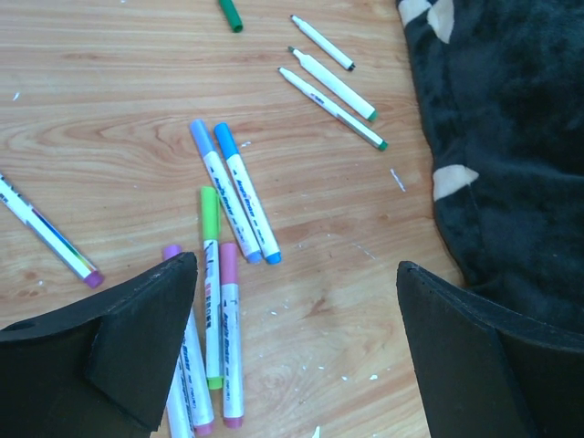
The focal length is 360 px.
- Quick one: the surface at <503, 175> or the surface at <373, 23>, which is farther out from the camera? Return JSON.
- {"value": "surface at <373, 23>"}
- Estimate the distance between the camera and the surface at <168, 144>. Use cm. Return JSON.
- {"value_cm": 28}
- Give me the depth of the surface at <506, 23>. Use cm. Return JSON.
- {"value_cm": 32}
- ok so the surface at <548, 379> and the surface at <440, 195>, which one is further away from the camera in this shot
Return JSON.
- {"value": "surface at <440, 195>"}
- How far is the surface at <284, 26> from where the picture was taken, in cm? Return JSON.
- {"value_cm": 37}
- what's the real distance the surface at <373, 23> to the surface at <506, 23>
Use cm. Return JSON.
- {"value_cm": 16}
